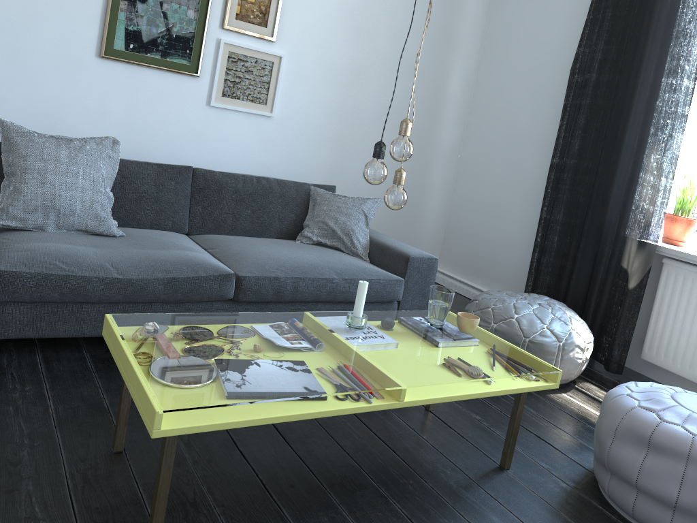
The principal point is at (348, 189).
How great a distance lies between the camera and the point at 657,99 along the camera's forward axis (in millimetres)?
3342

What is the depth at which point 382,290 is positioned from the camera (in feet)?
10.1

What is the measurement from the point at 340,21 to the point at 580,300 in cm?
235

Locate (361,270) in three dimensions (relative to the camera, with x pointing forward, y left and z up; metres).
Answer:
(3.10, -0.07, -0.42)

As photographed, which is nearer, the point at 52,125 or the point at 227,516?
the point at 227,516

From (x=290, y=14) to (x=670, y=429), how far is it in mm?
3022

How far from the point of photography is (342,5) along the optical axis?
3999mm

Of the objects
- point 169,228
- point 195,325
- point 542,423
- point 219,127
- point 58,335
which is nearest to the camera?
point 58,335

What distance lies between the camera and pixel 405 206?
181 inches

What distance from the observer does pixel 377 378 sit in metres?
10.5

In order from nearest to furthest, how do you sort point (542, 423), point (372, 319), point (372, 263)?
point (542, 423) → point (372, 263) → point (372, 319)

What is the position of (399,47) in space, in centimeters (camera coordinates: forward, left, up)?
(430, -37, 102)

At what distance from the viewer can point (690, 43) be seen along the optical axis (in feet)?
10.4

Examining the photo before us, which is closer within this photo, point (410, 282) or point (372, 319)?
point (410, 282)

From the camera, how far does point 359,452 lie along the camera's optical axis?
6.77 ft

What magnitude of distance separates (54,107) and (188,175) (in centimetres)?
79

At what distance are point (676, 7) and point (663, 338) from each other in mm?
1823

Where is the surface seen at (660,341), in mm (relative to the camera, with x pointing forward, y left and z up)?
(3336, -1737, -843)

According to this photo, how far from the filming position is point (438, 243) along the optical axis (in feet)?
15.9

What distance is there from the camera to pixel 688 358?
320 centimetres

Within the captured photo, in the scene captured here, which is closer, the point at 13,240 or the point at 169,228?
the point at 13,240

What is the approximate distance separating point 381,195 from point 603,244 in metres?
1.60

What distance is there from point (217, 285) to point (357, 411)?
1.16 meters
